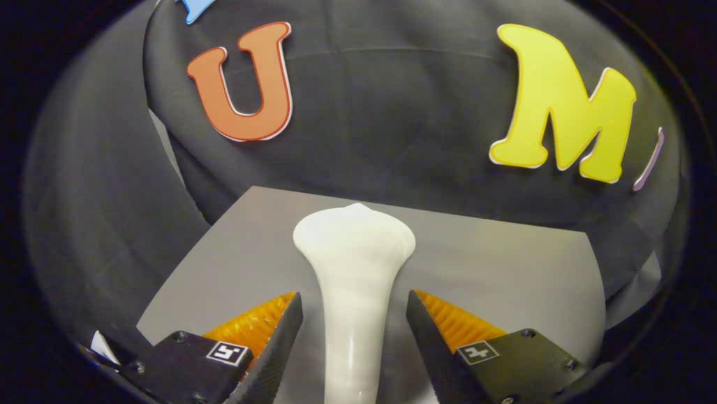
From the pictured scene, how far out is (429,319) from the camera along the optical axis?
3.98 inches

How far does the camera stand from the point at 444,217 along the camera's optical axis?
0.736 feet

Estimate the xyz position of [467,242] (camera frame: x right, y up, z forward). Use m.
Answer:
(0.104, -0.043, 0.194)

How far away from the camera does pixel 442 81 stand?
291mm

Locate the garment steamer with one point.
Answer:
[352,303]

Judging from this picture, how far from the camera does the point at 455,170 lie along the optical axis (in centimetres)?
39.8

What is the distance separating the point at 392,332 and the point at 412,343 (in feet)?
0.06

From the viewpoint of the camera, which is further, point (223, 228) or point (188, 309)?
point (223, 228)

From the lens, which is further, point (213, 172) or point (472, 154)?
point (213, 172)

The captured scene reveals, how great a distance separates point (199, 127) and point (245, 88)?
0.20 m

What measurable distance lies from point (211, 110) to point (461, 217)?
55.9 cm

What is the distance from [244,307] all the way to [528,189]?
20.19 inches

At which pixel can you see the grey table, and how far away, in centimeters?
(519,281), 14.8 centimeters

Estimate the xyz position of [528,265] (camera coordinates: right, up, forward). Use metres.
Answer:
(0.162, -0.068, 0.159)

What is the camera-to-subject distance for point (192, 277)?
16.6cm

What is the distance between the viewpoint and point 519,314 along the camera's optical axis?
0.12 meters

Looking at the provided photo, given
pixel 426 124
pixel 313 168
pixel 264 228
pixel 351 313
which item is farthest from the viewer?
pixel 313 168

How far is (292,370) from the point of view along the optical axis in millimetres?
103

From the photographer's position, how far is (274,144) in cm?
44.5
